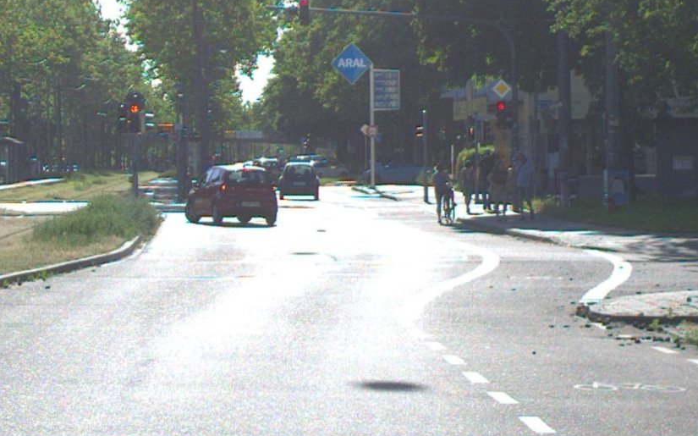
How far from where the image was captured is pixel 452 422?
17.6 metres

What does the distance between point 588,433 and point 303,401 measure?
260cm

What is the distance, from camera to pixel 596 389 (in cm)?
2044

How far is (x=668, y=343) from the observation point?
26.6 meters

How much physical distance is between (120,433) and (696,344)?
11.1m

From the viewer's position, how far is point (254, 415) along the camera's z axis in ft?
58.0

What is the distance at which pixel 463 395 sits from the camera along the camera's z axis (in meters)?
19.5

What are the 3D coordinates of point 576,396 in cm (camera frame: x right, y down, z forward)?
(153, 119, 1962)

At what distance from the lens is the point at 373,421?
57.5 ft

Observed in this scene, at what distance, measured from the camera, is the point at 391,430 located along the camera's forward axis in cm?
1690

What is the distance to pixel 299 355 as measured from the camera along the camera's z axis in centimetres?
2354

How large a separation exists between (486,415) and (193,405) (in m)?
1.89

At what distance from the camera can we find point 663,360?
78.4 ft

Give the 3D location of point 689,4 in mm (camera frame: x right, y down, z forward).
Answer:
(6378, -3982, 54600)

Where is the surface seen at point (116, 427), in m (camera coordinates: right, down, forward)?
(-1.33, 1.19, 16.58)
